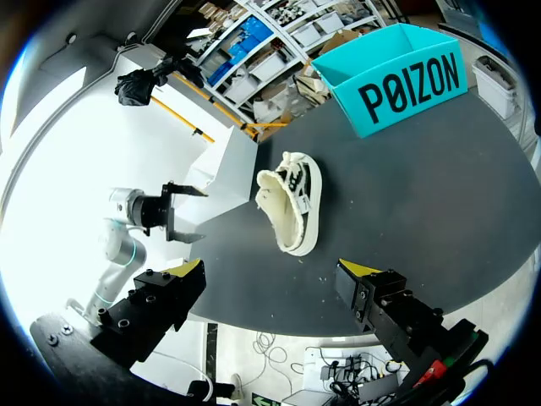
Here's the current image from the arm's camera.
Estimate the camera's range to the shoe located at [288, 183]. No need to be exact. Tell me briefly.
About 35 cm from the camera.
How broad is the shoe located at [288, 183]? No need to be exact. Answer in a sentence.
I'd put it at 13 cm.
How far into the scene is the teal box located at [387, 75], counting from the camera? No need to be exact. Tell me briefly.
Depth: 23 cm.
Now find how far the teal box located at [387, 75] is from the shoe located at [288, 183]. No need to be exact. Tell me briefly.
32 cm
